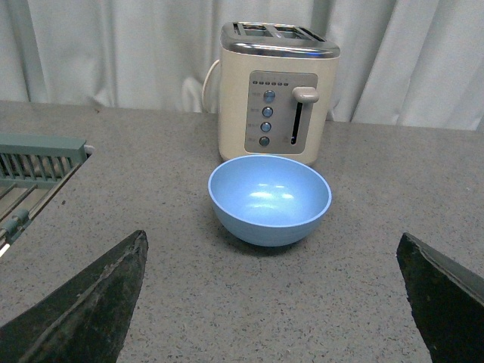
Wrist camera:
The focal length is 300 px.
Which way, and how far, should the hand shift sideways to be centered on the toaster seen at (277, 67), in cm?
right: 3.6 cm
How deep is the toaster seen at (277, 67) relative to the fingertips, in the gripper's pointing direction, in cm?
32.0 cm
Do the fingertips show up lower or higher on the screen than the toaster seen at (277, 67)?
lower
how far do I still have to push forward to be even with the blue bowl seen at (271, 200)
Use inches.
10.3 in
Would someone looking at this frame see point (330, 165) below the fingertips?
no
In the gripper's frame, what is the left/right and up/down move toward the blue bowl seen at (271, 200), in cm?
right: 2.9 cm and down: 15.1 cm
